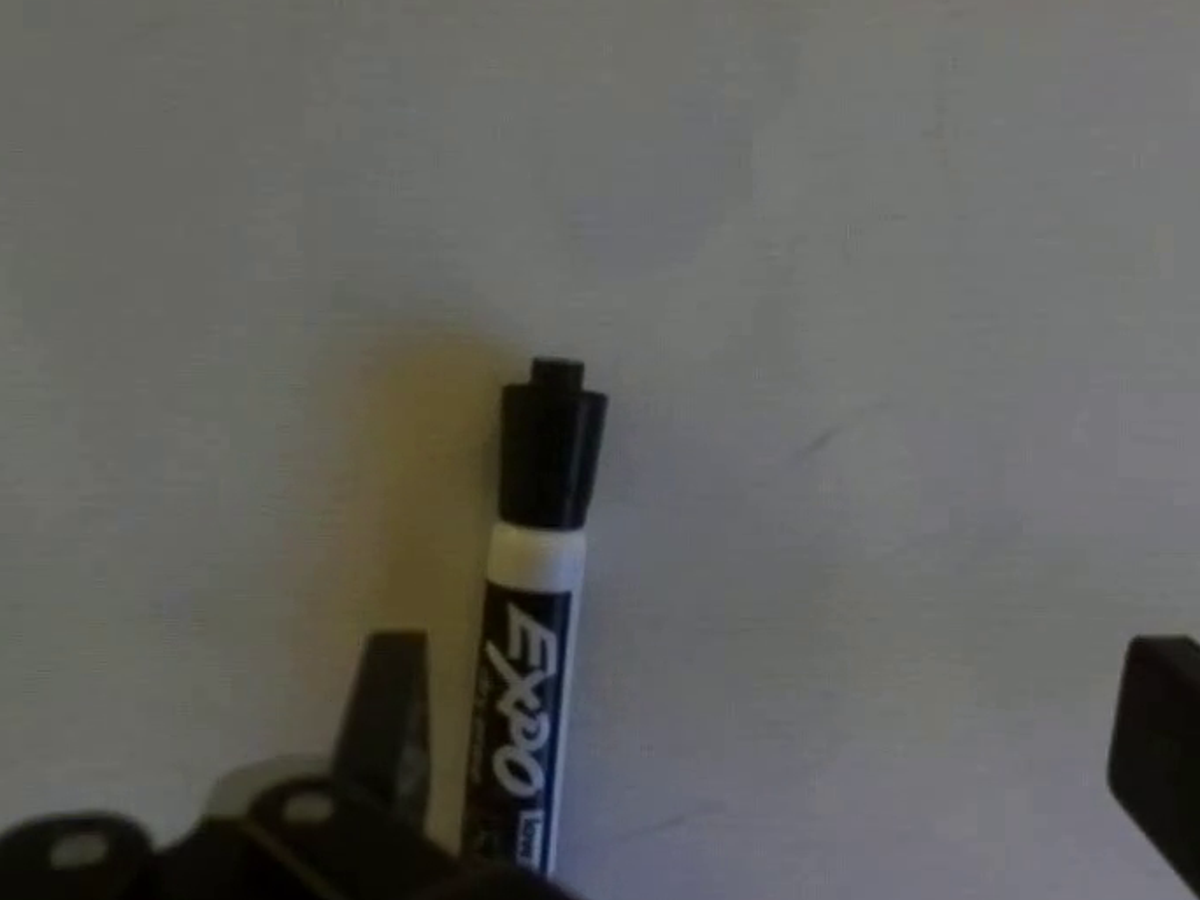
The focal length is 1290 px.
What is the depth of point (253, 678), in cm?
23.7
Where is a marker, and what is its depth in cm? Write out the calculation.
Position in the image: (555, 414)
Edge pixels: (483, 608), (575, 619)
Span in the image = sqrt((575 - 483)**2 + (619 - 608)**2) = 93 px
True span ~ 1.6 cm
Distance from the camera = focal length * true span / span in the image = 1290 * 1.6 / 93 = 22.2 cm
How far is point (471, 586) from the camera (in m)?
0.236
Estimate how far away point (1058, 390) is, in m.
0.236
